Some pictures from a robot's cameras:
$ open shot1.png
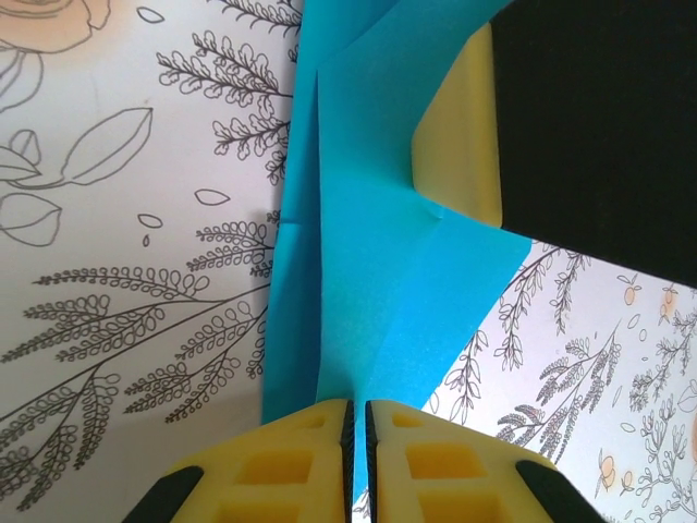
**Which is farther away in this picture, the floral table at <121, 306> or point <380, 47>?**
point <380, 47>

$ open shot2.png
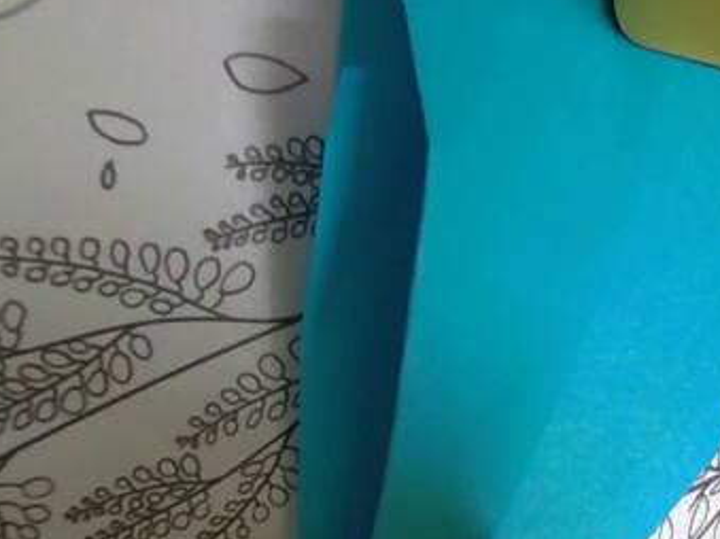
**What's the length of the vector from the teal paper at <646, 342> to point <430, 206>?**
3.3 centimeters

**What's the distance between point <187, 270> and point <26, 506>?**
2.4 centimeters

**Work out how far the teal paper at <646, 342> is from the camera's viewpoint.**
9.5 centimeters

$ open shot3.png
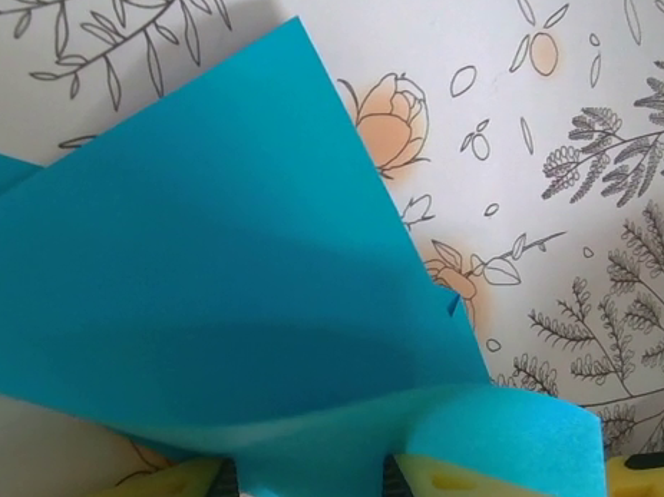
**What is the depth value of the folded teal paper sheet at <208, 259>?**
8.5 centimeters

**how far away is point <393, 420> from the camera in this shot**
9.9 centimeters

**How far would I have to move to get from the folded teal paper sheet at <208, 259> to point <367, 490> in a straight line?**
5.2 centimeters

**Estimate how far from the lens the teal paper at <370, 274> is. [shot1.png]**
10.9 centimeters

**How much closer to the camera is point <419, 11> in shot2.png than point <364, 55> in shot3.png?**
2.3 centimeters

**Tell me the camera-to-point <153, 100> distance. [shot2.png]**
7.3 centimeters

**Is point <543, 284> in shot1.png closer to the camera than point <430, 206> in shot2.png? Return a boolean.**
false

